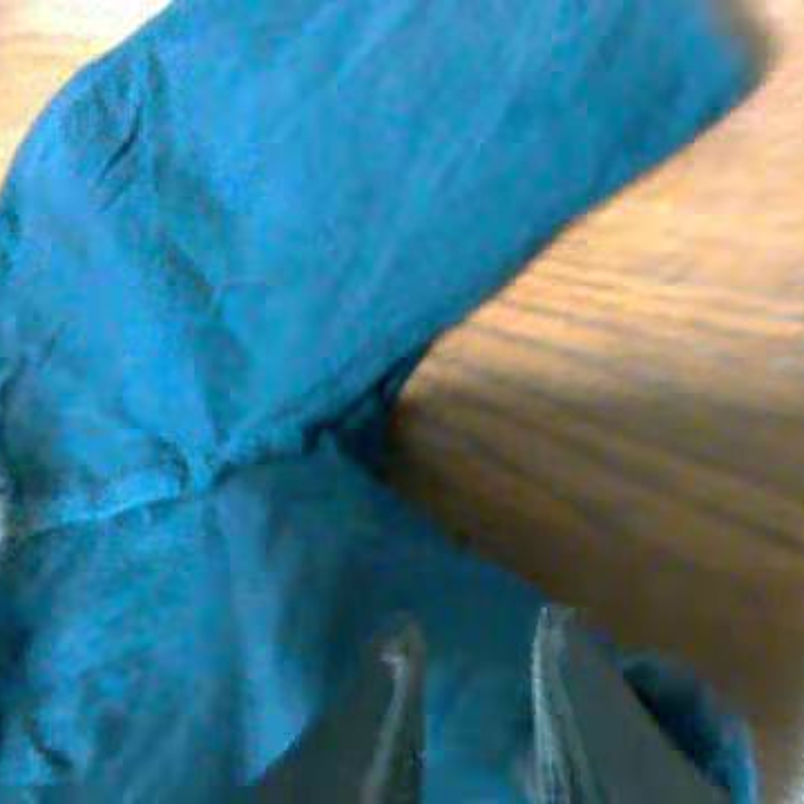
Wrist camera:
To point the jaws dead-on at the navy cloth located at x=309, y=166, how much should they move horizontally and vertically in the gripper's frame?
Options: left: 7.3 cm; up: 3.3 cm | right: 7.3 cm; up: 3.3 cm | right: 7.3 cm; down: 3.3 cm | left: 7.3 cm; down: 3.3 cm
left: 7.3 cm; up: 3.3 cm

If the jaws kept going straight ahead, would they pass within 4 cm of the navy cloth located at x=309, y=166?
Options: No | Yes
No

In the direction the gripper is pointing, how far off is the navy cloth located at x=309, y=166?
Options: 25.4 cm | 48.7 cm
25.4 cm

